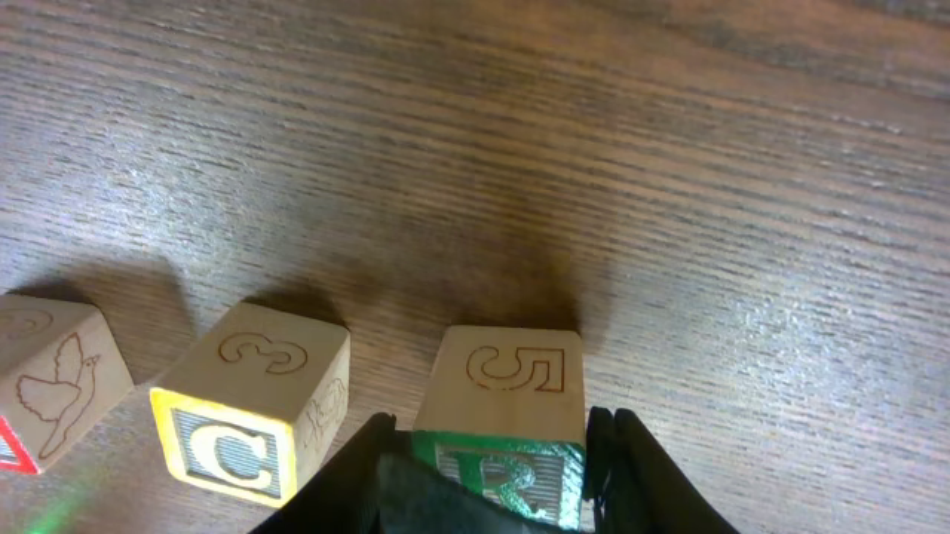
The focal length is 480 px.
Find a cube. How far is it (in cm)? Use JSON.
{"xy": [248, 399], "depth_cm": 9.4}
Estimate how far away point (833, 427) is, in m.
0.107
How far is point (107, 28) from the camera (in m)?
0.089
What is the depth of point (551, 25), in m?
0.077
